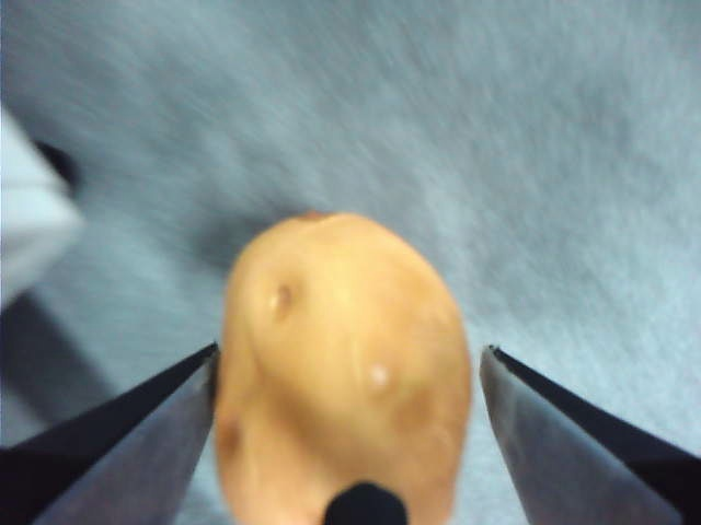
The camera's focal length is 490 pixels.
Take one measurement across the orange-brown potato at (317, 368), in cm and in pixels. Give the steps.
True size ~ 5.7 cm
Endpoints: (220, 368), (469, 368)
Size in pixels = 469 - 220 = 249 px
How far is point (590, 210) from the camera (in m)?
0.143
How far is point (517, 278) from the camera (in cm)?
14.9
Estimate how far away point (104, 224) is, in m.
0.165
